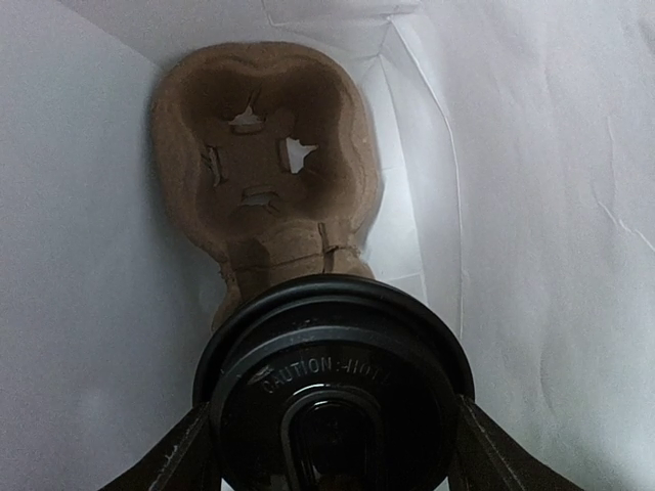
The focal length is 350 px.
Say which is nearer to the lens: the point at (339, 436) or the point at (440, 161).
Answer:
The point at (339, 436)
what depth is the point at (251, 337) at
Roughly is fine.
Answer:
8 cm
From the viewpoint of this shot, is the point at (452, 428) under 10 cm away? (Y/N)
Answer:
Y
What distance is the point at (364, 307) from the camera at? Roughly is fine.
Answer:
9 cm
I'd like the distance from the camera to the point at (350, 352). Roughly is fine.
Answer:
8 cm
What's the camera depth reading for the point at (250, 354)? Roughly is fine.
Answer:
7 cm
How far is the point at (339, 436) from the point at (250, 354)? Roughly is fine.
Answer:
3 cm
